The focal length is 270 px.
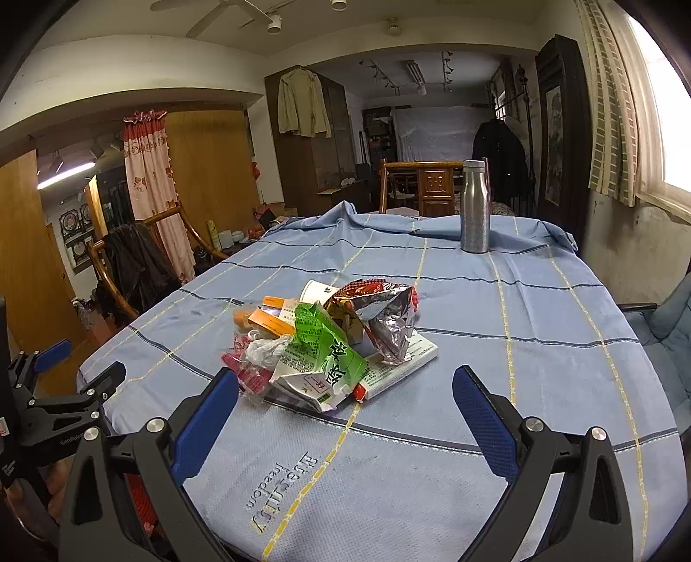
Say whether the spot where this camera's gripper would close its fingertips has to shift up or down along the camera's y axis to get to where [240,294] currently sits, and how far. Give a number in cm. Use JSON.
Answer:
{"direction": "up", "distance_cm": 3.8}

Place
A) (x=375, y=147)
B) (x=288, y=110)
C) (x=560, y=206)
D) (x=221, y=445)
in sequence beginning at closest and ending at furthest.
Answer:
(x=221, y=445) → (x=560, y=206) → (x=288, y=110) → (x=375, y=147)

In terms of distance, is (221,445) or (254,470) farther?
(221,445)

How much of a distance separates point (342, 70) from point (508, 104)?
7.187ft

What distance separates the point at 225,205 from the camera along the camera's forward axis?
2.277 metres

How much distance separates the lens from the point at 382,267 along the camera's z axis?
53.7 centimetres

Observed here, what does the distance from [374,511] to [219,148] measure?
2.741 meters

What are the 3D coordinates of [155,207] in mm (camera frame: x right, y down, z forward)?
(-1389, -634, 1486)

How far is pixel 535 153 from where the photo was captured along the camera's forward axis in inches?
60.08

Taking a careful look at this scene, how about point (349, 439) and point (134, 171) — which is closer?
point (349, 439)

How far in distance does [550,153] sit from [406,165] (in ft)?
3.940

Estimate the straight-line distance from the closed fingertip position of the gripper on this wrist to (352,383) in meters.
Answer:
0.108

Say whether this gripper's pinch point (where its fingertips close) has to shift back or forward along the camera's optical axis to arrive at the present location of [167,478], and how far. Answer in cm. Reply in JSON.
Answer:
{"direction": "back", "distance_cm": 8.7}

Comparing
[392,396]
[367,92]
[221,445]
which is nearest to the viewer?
[221,445]

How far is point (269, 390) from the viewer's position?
10.22 inches

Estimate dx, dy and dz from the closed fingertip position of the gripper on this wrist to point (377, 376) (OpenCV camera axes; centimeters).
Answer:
(2.8, 4.3, 12.0)

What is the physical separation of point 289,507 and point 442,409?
0.535 feet

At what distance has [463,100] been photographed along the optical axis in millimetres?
3522

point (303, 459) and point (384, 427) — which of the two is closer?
point (303, 459)

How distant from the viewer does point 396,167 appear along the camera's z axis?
1194mm

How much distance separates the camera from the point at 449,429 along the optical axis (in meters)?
0.206

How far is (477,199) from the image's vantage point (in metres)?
0.497

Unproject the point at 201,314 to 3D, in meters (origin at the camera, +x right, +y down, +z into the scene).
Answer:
(-0.252, 0.034, 0.413)

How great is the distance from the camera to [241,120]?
2.206 meters

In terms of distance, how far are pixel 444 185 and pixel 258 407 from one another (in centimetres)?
125.7

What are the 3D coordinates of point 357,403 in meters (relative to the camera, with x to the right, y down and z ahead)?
(0.010, 0.107, 0.247)

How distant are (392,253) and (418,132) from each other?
15.643 feet
